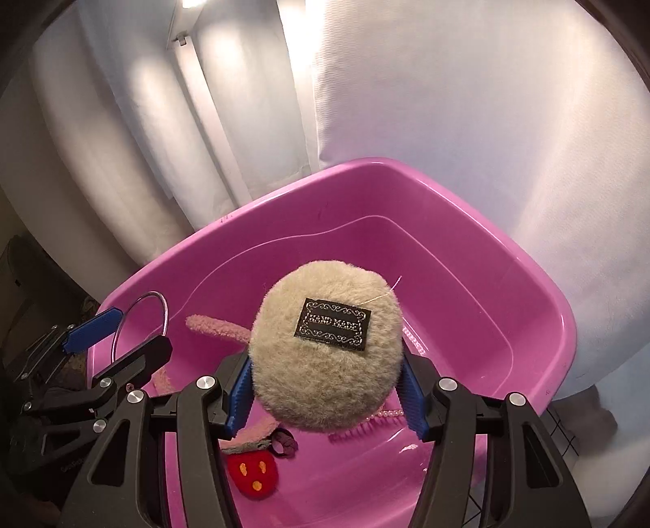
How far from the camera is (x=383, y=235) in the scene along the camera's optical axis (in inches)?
10.90

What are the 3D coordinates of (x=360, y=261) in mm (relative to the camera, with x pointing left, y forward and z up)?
(-43, 314, 19)

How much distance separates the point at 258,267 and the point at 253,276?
0.01 m

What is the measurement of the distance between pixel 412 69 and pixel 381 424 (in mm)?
350

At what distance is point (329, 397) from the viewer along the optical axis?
0.08 m

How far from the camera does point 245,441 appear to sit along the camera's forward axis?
0.22m

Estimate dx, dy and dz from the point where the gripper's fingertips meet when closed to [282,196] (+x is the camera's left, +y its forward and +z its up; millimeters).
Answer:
(41, 85, 108)

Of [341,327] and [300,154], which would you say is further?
[300,154]

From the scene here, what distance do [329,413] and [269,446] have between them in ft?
0.74

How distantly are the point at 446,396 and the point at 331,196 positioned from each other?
0.21 meters

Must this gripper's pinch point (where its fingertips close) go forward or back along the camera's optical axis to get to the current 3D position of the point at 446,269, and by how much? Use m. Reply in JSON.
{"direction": "forward", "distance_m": 0.081}

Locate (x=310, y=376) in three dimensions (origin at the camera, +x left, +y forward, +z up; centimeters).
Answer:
(0.5, 7.8, -3.3)

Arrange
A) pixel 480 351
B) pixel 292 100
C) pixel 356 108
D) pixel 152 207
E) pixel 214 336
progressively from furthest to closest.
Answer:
pixel 152 207, pixel 292 100, pixel 214 336, pixel 480 351, pixel 356 108

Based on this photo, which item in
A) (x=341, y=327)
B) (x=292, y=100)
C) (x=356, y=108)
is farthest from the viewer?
(x=292, y=100)

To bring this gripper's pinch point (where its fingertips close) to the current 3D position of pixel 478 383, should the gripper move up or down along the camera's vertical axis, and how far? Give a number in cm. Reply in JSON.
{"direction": "down", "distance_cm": 6.8}

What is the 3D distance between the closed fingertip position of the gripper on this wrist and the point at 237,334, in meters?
0.16

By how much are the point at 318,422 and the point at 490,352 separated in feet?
0.61

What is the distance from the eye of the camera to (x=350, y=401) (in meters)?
0.08

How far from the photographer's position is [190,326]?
234 mm

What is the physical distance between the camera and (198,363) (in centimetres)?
29.2

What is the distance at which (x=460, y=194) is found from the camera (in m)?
0.22

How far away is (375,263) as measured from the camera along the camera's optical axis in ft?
1.05

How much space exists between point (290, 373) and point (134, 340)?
0.24m

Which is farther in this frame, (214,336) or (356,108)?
(214,336)

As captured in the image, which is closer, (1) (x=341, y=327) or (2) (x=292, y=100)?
(1) (x=341, y=327)

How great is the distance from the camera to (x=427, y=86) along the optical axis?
0.15m

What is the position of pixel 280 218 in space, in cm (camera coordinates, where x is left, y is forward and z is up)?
(4.4, 22.7, 5.5)
